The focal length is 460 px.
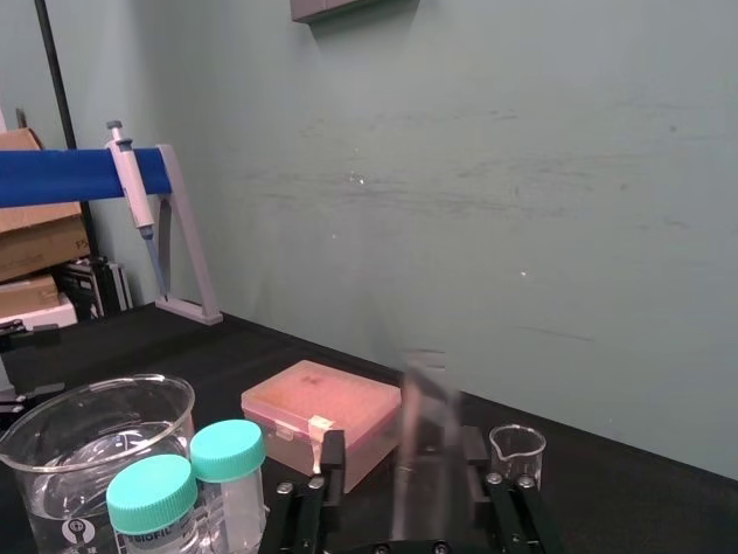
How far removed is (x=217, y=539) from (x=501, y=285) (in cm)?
60.9

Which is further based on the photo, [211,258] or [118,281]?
[118,281]

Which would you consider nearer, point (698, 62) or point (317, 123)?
point (698, 62)

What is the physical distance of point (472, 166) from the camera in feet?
2.38

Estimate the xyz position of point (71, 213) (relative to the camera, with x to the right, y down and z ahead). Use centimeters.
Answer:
(-103.5, -22.2, 160.5)

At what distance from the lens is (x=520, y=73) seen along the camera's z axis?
647mm

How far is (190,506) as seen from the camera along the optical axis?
0.645 feet

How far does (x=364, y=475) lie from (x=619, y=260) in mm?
464

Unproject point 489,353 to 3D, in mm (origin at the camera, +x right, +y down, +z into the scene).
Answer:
(209, 132, 788)

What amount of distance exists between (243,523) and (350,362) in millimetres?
358

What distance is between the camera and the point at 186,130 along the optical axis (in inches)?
47.48

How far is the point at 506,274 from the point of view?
0.73 m

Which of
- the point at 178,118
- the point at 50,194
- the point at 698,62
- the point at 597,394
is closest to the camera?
the point at 698,62

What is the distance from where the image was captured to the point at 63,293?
167.0cm

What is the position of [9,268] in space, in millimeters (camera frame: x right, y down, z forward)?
(-1204, -29, 1544)

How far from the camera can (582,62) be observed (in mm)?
596

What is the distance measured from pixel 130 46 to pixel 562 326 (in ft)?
4.36

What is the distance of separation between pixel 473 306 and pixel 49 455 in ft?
2.11

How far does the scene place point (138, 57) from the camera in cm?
126.7

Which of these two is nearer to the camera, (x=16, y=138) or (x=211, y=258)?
(x=211, y=258)

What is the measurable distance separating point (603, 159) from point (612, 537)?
47.2 cm

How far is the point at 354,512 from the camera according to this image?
1.115 feet

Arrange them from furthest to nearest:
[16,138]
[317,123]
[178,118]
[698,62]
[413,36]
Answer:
[16,138], [178,118], [317,123], [413,36], [698,62]
